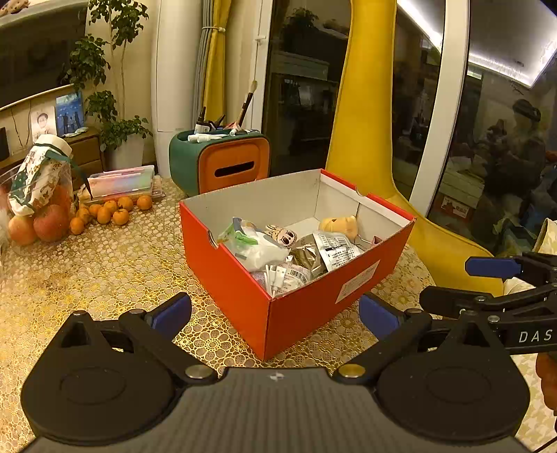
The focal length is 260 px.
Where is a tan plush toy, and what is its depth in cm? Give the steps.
Location: (339, 223)
Edge pixels: (324, 218), (358, 231)
Size in the image = √((358 − 324)² + (231 − 218)²) = 36 px
True size ≈ 6.3 cm
Distance from the camera = focal length × true size ÷ size in the image = 260 × 6.3 ÷ 36 = 45.5 cm
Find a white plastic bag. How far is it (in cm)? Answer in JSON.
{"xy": [257, 247], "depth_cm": 32.0}
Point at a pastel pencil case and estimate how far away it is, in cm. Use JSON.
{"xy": [122, 181], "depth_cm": 51.8}
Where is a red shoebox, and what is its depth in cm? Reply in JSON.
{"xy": [313, 296], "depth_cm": 24.4}
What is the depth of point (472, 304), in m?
0.115
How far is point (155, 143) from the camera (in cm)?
158.3
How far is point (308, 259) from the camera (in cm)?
36.2
